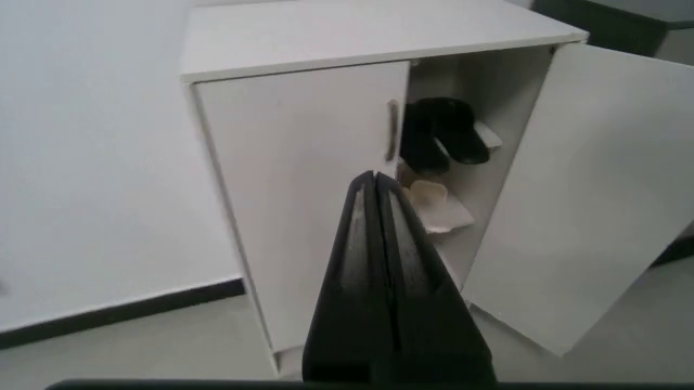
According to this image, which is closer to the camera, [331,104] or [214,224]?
[331,104]

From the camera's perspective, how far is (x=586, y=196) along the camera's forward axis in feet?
1.83

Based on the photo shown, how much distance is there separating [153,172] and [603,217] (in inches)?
32.10

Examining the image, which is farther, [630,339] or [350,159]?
[630,339]

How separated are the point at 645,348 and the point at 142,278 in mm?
1376

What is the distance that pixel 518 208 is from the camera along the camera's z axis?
64.5 cm

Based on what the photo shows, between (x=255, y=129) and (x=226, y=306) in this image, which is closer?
(x=255, y=129)

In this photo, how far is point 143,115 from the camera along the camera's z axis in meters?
0.64

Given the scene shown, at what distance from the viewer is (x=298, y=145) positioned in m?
0.44

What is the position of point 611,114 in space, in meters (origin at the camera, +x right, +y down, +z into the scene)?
(0.363, -0.114, 0.484)

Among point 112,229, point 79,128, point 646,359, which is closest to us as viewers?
point 79,128

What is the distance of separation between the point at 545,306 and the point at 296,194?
560 mm

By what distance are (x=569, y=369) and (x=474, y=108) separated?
29.85 inches

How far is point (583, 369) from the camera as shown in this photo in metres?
0.94

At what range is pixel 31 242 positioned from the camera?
0.74 m

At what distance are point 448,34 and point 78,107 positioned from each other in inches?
24.15

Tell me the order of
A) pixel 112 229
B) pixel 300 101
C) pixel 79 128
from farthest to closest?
pixel 112 229, pixel 79 128, pixel 300 101

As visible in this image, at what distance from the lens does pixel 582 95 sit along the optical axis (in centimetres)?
49.5

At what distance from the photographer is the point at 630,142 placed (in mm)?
485

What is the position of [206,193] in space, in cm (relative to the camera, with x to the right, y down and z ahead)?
(-30.6, -1.0, 78.2)

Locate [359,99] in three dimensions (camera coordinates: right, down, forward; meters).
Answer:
(0.016, -0.118, 0.424)

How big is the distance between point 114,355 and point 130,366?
0.183 ft

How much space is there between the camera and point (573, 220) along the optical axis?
0.59 meters
